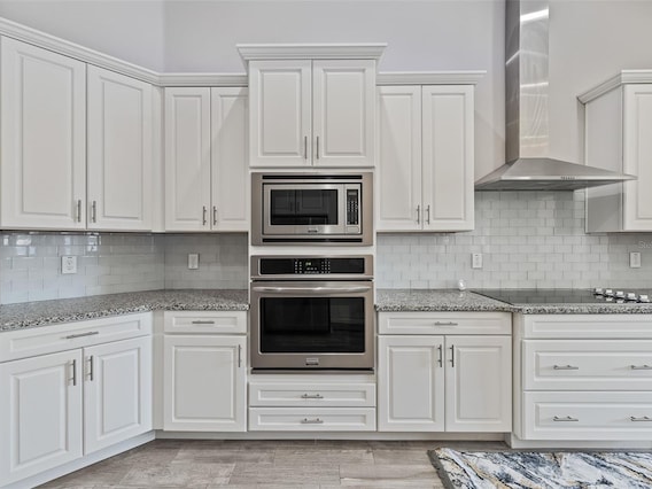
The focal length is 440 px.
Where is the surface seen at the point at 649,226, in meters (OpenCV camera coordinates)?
(2.21, -0.12, 3.10)

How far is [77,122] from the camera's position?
2562mm

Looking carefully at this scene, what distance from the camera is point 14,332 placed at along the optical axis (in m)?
2.08

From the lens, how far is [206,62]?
11.1 feet

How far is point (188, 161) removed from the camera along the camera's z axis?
302 cm

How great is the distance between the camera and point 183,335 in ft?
8.85

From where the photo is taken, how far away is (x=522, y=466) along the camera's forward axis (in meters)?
2.53

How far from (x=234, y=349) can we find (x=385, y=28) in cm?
263

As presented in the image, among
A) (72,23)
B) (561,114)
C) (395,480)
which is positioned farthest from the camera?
(561,114)

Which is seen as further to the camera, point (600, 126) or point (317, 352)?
point (600, 126)

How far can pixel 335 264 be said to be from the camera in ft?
9.08

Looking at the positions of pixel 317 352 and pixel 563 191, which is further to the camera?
pixel 563 191

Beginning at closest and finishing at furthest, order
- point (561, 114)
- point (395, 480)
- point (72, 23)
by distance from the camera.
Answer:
point (395, 480) < point (72, 23) < point (561, 114)

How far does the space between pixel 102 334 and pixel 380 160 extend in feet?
6.72

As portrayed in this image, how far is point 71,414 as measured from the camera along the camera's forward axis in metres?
2.30

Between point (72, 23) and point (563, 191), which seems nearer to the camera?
point (72, 23)

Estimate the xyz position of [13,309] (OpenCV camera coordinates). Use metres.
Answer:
(-1.73, 0.36, 2.40)

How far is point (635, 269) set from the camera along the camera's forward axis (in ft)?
11.3

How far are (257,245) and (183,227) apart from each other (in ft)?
2.10

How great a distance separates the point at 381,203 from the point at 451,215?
49 centimetres

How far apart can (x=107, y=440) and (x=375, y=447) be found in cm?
158

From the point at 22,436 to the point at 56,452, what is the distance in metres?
0.21

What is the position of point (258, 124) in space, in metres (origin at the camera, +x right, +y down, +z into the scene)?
(-0.42, -0.75, 2.76)
